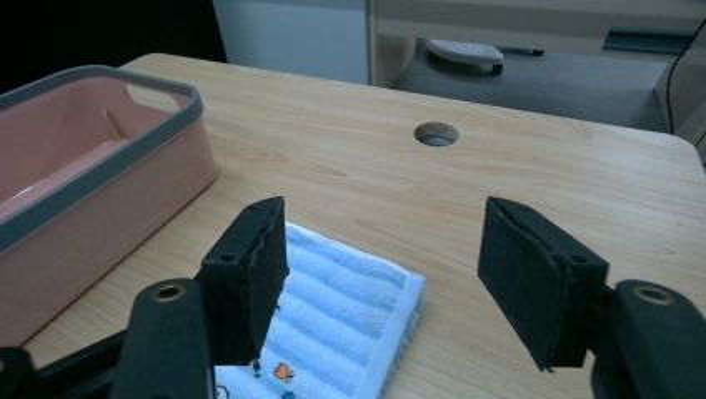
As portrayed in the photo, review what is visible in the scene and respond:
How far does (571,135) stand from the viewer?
0.388 meters

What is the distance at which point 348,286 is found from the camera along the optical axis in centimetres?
24.9

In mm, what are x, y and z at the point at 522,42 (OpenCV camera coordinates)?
(582, -538, 1233)

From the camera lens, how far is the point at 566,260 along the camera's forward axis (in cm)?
6.7

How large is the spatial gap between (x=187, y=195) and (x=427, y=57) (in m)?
1.863

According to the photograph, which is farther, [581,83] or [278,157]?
[581,83]

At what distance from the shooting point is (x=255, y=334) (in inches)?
2.88

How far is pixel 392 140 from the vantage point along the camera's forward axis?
15.79 inches

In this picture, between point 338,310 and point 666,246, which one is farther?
point 666,246

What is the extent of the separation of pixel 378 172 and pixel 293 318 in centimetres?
17.7

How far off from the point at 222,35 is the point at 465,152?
1.532 metres

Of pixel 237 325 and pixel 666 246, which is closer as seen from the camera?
pixel 237 325

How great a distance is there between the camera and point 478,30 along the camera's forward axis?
1.270m

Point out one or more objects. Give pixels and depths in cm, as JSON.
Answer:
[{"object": "towel", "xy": [333, 306], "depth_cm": 24.0}, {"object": "basin", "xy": [107, 192], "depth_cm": 26.0}]

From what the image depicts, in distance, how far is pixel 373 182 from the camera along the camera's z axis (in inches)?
13.81

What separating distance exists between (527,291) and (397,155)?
30.8 cm

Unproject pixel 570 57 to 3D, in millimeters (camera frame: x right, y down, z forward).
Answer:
(1113, -725, 1834)

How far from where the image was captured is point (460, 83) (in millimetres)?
1707
